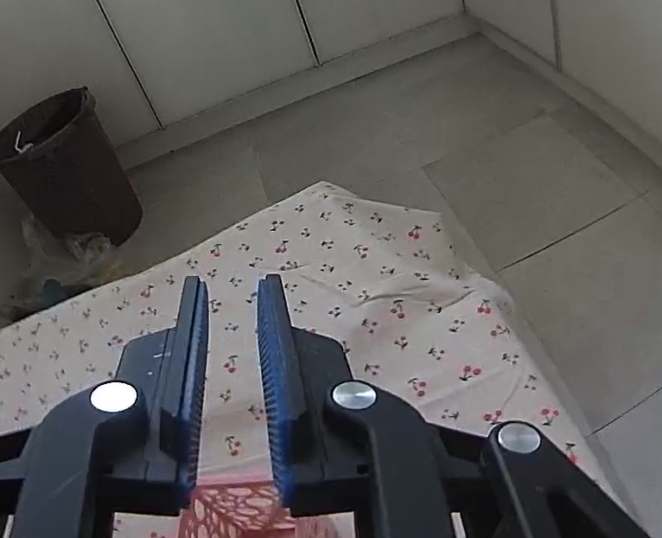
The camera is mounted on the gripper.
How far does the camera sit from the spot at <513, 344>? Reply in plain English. The spot at <513, 344> appears at a camera distance of 41.5 centimetres.
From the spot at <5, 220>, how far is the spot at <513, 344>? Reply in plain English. distance from the spot at <5, 220> to the spot at <513, 344> is roughly 107.9 centimetres
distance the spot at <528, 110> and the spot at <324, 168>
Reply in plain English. Going straight from the spot at <528, 110> to the spot at <324, 168> covers 44.8 centimetres.
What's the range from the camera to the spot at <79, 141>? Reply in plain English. As far as I can tell, the spot at <79, 141> is 89.2 centimetres from the camera.
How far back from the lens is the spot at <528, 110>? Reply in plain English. Relative to the camera, the spot at <528, 110> sits at a depth of 102.1 centimetres.
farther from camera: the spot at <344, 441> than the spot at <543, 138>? No.
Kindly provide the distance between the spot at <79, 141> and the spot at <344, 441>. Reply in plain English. The actual distance between the spot at <79, 141> and the spot at <344, 441> is close to 97.5 centimetres.
